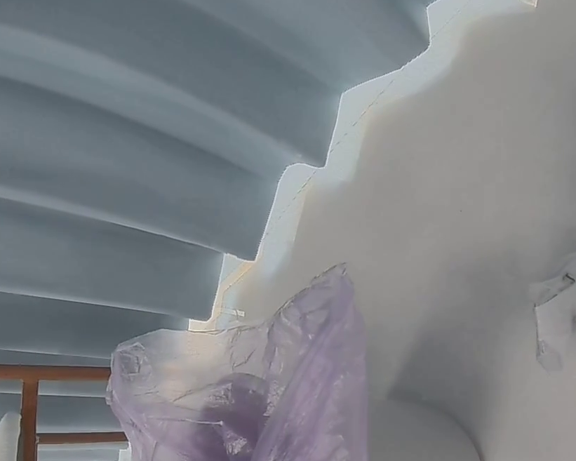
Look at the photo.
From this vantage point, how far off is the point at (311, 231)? Around 624mm
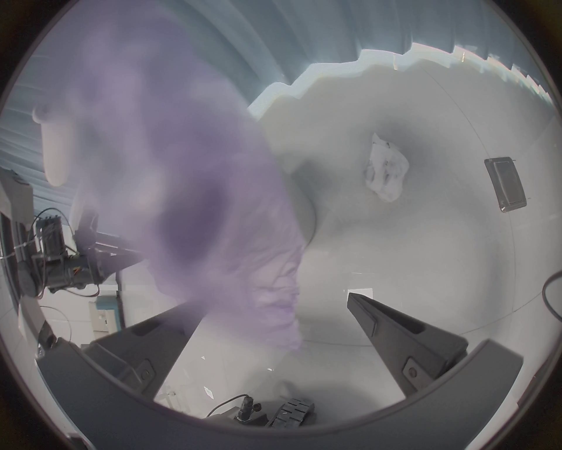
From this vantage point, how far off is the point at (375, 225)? Around 261mm
